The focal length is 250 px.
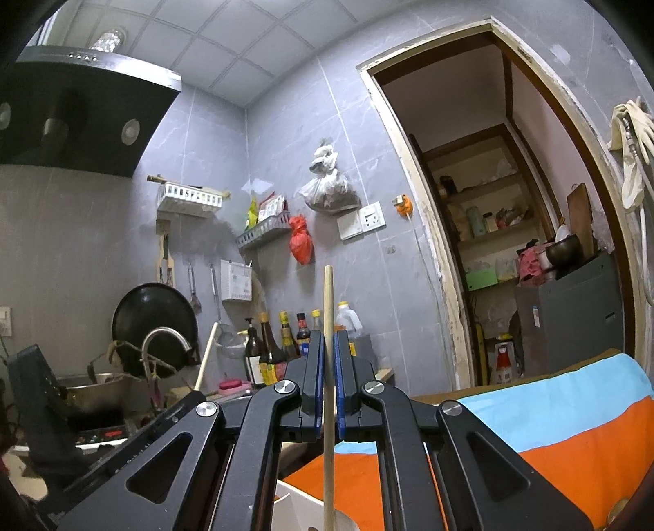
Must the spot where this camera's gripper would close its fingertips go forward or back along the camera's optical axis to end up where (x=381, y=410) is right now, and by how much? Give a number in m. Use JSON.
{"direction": "back", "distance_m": 0.058}

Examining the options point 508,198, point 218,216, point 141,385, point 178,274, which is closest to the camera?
point 141,385

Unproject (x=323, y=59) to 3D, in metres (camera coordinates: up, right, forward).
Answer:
(1.148, -0.006, 0.986)

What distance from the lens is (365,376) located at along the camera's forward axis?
90 millimetres

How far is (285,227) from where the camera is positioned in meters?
0.976

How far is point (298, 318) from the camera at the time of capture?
0.931 metres

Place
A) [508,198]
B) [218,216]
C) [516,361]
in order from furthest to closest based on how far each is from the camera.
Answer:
[508,198] → [516,361] → [218,216]

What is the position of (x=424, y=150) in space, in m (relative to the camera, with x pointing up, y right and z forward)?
(1.071, 0.870, 1.893)

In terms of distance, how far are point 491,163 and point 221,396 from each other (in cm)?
238.7

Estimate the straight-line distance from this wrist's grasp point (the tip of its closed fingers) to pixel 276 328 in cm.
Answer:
96.4

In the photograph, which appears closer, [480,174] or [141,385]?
[141,385]

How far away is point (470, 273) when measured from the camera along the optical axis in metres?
1.636

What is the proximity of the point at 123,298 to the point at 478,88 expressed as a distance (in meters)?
2.464

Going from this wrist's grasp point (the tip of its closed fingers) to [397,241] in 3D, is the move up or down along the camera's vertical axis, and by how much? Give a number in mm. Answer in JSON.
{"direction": "up", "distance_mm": 137}

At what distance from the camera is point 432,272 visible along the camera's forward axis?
28.18 inches

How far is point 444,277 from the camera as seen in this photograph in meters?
0.696

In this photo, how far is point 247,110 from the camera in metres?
1.326

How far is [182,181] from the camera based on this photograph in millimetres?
903

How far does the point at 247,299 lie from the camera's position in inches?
37.81

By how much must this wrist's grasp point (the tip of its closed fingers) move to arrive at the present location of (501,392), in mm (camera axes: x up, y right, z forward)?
(-157, 284, 167)

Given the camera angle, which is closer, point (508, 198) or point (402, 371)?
point (402, 371)

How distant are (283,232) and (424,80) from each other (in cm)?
149.8

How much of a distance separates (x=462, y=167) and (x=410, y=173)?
4.860 feet

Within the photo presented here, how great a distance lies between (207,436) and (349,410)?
46 mm

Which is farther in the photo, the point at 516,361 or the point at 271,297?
the point at 516,361

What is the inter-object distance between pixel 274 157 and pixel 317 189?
1.463 ft

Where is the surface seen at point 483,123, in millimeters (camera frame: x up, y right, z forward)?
(1246, 1323, 1508)
